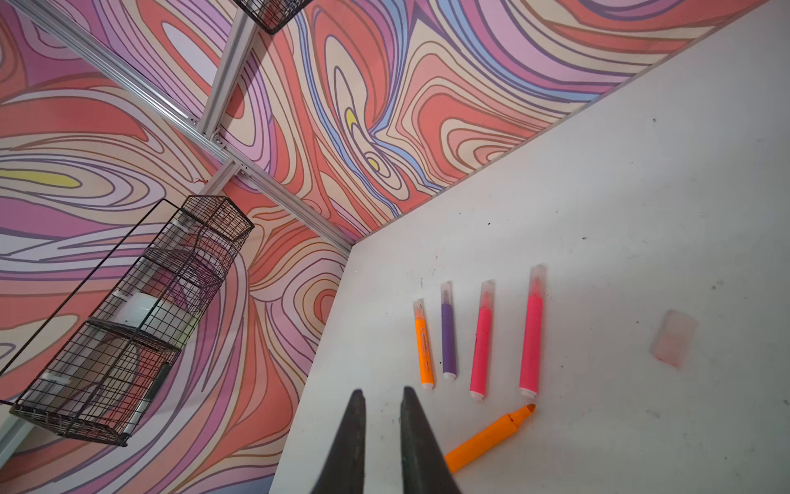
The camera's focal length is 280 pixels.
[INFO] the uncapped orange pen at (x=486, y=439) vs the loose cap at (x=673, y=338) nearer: the loose cap
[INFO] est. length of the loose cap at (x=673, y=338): 4 cm
